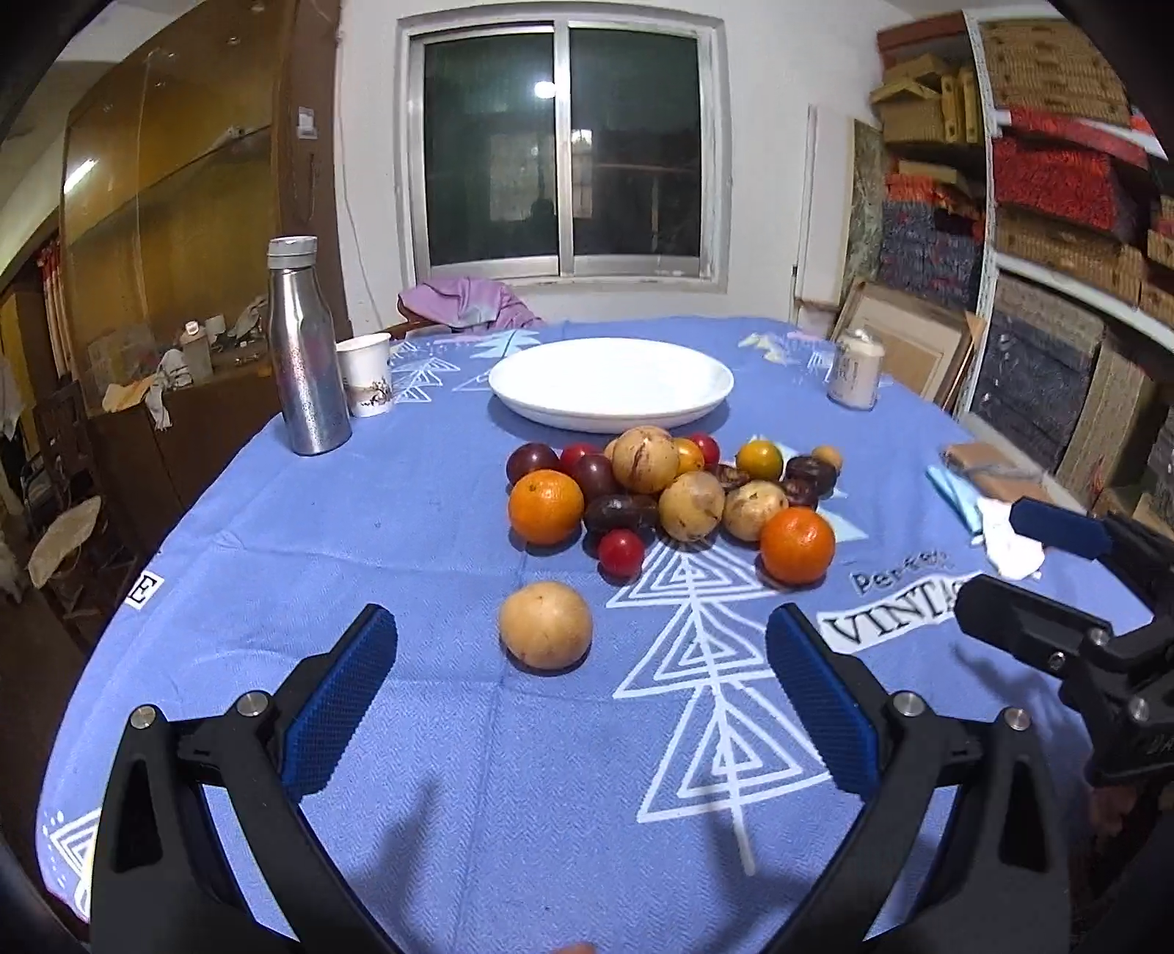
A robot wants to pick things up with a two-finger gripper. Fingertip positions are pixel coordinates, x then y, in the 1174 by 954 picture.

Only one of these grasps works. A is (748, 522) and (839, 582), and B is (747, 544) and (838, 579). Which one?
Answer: B

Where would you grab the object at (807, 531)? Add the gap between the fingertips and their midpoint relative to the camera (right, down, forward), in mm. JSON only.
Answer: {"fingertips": [[745, 561], [838, 561]], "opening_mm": 64, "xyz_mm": [130, 47, 250]}

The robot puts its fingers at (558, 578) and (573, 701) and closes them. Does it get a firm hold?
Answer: Yes

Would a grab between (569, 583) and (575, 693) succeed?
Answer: Yes

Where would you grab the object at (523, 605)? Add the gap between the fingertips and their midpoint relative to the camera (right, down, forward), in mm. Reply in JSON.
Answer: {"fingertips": [[475, 639], [616, 624]], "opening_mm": 72, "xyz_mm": [-17, 74, 216]}

